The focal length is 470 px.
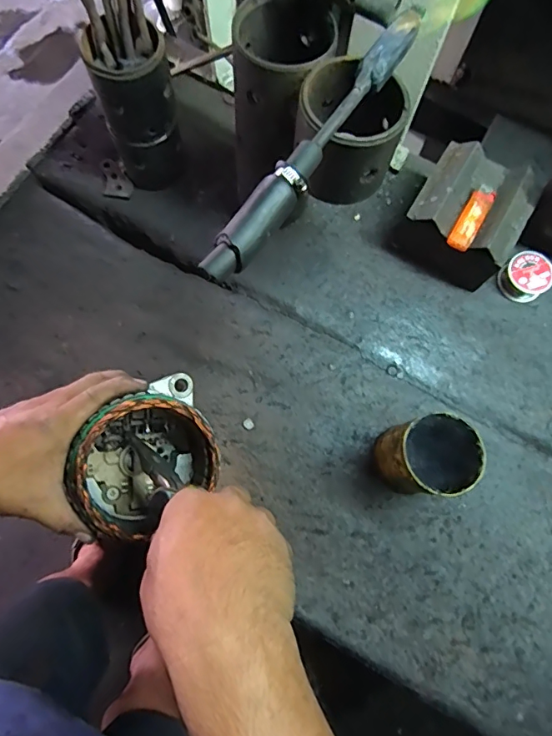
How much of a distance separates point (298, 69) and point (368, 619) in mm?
517

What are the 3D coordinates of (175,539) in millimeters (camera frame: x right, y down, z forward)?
(-61, 104, 283)

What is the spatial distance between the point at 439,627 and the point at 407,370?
274 mm

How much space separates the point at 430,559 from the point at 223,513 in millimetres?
303

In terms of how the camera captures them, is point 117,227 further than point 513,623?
Yes

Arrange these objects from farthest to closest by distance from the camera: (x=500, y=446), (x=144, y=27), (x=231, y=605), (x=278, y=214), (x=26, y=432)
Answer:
(x=500, y=446)
(x=144, y=27)
(x=26, y=432)
(x=278, y=214)
(x=231, y=605)

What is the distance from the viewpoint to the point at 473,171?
527mm

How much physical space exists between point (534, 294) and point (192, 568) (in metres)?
0.516

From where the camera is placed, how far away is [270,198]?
331mm

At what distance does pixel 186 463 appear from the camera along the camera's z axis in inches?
19.29

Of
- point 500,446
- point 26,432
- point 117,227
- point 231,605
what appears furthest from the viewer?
point 117,227

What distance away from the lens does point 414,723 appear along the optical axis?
1188 millimetres

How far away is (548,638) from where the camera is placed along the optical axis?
472 mm

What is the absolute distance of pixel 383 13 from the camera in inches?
14.55

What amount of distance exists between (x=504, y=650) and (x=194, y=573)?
38.9 centimetres

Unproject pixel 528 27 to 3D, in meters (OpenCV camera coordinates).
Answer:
(1.093, -1.476, 2.018)

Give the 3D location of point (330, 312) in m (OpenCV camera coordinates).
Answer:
(0.066, -0.067, 0.566)

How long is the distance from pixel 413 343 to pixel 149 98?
390mm

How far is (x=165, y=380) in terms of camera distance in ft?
1.683

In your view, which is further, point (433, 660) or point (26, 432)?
point (433, 660)

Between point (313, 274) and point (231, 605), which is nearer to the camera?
point (231, 605)

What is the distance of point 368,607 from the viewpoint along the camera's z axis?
0.484 m

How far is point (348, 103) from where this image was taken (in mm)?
357
